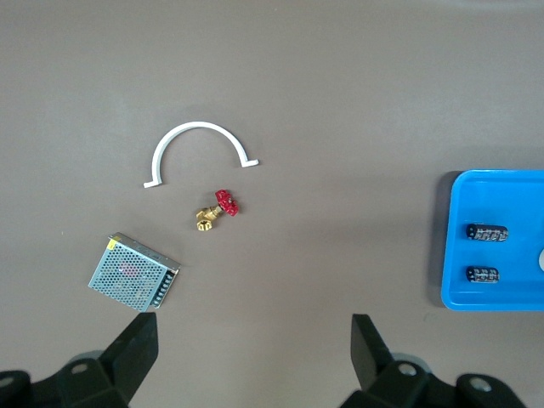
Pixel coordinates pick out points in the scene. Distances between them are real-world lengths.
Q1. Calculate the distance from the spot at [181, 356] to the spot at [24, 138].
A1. 48.9 centimeters

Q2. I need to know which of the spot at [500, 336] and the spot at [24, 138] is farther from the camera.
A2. The spot at [500, 336]

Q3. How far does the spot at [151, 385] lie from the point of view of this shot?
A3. 64.9 centimeters

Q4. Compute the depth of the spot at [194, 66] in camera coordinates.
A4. 55.8 centimeters

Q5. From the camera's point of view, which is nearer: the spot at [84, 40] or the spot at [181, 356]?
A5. The spot at [84, 40]

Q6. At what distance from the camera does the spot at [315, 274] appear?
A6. 62.3 centimeters

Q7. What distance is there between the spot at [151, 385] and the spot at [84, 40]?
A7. 64.5 centimeters

